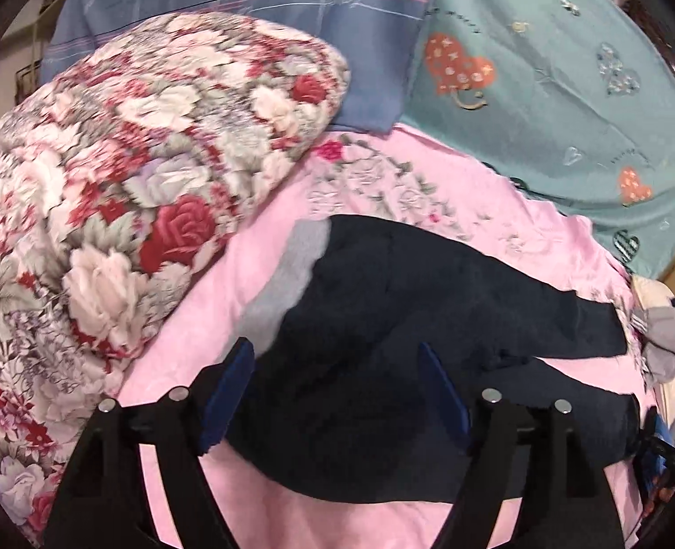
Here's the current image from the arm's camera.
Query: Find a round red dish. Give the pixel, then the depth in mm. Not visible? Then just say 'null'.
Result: null
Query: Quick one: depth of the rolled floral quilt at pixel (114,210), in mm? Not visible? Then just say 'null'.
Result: 134
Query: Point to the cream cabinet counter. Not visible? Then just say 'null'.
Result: null
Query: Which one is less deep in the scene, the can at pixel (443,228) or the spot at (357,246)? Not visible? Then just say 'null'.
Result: null
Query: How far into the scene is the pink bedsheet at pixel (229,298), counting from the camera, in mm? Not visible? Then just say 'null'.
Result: 227
